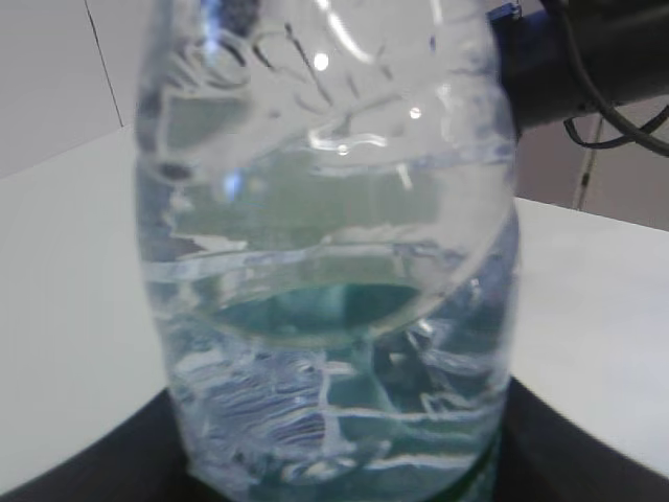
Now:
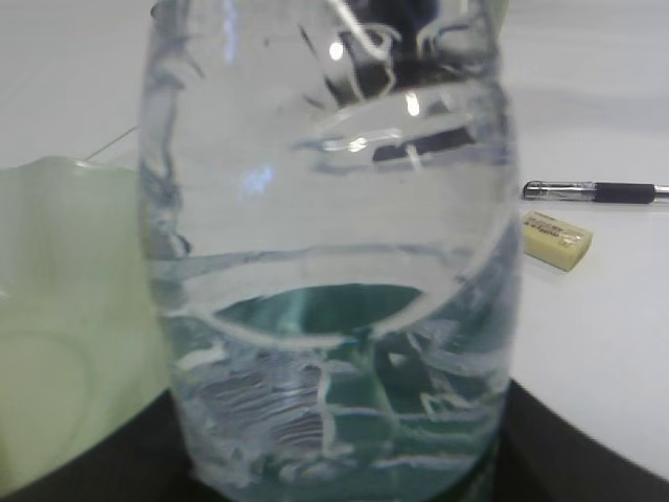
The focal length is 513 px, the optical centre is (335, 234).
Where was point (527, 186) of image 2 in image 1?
out of view
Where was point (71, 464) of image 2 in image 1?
on the gripper
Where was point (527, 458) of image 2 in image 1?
on the gripper
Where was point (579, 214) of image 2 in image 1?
out of view
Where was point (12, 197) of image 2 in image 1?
out of view
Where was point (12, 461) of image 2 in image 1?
out of view
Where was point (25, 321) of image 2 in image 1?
out of view
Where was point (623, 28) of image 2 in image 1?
[635, 321]
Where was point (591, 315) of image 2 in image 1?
out of view
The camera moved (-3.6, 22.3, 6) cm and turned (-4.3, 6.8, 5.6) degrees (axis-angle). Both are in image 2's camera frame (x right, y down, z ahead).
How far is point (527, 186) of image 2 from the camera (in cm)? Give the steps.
Match in image 1: out of view, so can't triangulate
Depth ≈ 30.4 cm
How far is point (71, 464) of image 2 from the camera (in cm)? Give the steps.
Match in image 1: it moves with the camera, so can't triangulate
Depth ≈ 6.9 cm
